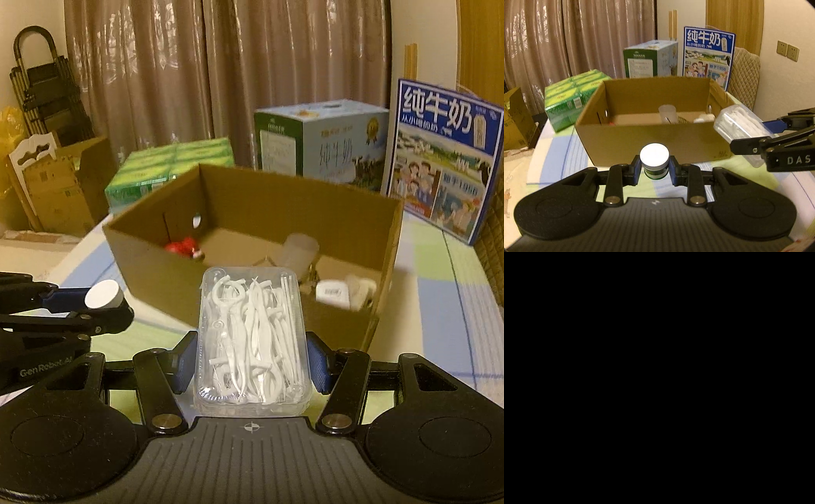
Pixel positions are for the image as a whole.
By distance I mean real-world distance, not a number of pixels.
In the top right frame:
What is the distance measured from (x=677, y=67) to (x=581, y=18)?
3.453ft

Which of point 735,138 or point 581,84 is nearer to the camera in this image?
point 735,138

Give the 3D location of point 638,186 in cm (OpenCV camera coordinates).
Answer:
(-3.5, 13.3, 28.3)

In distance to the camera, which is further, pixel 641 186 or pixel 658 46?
pixel 658 46

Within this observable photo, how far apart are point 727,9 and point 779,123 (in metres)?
0.74

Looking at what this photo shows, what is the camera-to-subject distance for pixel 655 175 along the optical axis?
0.14m

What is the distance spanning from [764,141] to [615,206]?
0.13 m

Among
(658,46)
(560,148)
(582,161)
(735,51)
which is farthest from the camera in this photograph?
(735,51)

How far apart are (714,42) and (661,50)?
0.26m

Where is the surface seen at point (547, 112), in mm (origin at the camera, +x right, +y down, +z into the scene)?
(-332, -33, 352)

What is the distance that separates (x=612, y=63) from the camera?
129.9cm

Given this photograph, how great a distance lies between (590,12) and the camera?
0.95 metres

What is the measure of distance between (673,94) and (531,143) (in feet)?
3.64

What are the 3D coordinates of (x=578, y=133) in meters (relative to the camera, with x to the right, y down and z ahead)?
(-0.145, 0.019, 0.247)

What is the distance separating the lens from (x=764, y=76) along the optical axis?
0.76 m

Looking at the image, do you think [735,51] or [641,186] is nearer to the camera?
[641,186]

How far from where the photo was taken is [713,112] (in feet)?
1.37

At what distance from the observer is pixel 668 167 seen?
0.14 meters

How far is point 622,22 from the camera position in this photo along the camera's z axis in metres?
1.07

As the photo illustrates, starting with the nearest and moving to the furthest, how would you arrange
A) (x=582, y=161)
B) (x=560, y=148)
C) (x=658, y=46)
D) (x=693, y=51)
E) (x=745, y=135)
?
(x=745, y=135)
(x=582, y=161)
(x=560, y=148)
(x=658, y=46)
(x=693, y=51)

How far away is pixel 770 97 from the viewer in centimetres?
75.1

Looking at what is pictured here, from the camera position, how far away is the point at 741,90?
2.549ft

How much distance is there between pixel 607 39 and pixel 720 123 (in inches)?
53.85
